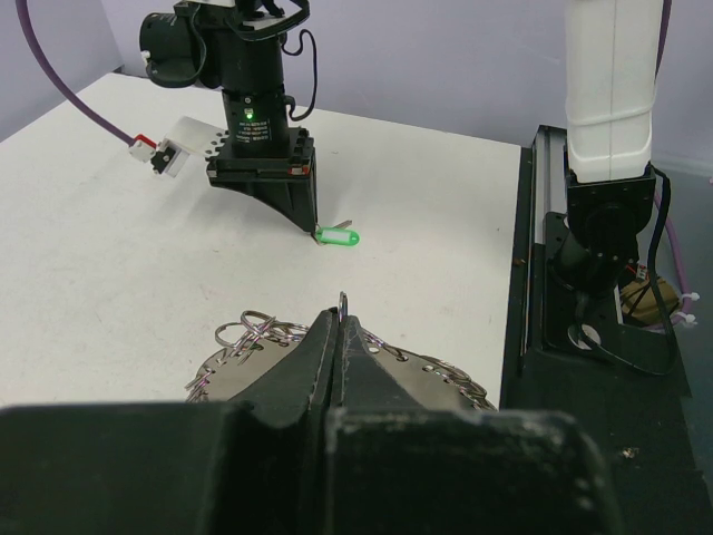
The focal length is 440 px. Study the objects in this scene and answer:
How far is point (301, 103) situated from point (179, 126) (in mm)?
348

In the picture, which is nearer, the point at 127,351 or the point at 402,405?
the point at 402,405

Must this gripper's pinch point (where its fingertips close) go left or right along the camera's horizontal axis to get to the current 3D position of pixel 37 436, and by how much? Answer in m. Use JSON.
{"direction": "left", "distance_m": 0.019}

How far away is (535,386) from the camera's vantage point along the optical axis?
38.0 cm

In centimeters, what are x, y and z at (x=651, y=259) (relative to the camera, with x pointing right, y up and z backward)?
(30.6, 1.4, -44.6)

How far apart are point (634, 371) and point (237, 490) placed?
0.443 m

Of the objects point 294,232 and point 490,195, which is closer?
point 294,232

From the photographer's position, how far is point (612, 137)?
32.3 cm

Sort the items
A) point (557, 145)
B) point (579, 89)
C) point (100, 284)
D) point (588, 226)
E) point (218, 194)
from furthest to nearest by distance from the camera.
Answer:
point (557, 145) → point (218, 194) → point (100, 284) → point (588, 226) → point (579, 89)

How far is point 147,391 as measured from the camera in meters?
0.366

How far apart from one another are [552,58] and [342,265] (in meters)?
0.418

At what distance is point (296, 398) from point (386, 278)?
382mm

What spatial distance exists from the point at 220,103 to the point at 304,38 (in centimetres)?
16.6

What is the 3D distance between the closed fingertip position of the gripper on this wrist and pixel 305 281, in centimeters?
30.6

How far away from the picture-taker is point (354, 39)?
2.124ft

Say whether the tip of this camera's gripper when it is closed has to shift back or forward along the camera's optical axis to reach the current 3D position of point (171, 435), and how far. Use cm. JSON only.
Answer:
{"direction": "back", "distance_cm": 11.7}

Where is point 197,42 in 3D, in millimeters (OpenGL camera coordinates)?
(-130, 190, -359)

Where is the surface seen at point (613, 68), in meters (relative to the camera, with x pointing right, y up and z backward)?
(0.174, 0.137, -0.291)

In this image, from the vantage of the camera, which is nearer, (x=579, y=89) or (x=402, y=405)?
(x=402, y=405)

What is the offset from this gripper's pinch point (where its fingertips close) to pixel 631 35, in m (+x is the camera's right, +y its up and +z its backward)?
(0.181, 0.168, -0.126)

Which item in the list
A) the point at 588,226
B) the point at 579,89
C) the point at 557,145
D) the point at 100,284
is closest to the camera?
the point at 579,89

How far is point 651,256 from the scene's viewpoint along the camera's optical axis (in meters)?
0.447

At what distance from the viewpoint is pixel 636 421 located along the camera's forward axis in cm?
36.0

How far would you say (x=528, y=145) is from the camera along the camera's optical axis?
68.5 centimetres

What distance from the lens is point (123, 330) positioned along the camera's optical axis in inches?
15.97

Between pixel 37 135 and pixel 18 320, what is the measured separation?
0.347 meters

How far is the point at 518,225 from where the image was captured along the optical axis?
20.62 inches
